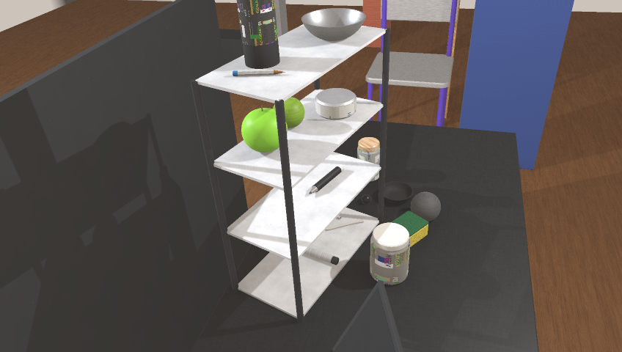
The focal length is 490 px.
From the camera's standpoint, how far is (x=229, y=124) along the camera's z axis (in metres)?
1.812

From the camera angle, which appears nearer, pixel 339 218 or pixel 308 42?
pixel 308 42

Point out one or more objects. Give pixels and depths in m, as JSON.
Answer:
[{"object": "pencil", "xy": [256, 72], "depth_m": 0.792}, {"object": "marker", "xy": [326, 179], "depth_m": 1.075}, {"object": "can", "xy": [335, 103], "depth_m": 0.977}]

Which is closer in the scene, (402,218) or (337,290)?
(337,290)

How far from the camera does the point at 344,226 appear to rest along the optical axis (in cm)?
120.7

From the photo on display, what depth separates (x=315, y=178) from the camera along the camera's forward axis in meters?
1.106

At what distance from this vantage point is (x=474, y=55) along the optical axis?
2.380 meters

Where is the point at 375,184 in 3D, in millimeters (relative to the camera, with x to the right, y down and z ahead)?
(180, 23, 1357)

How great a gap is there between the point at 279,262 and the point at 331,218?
0.670ft

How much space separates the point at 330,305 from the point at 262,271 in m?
0.179

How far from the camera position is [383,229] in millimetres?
1027

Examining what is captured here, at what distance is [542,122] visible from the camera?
97.30 inches

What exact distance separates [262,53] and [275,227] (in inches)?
13.60

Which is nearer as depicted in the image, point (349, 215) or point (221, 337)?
point (221, 337)

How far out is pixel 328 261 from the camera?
1099mm

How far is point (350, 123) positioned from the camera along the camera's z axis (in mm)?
979

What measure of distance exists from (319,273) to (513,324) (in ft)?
1.323

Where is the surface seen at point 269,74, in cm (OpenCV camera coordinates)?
(-6.7, -16.4, 79.3)
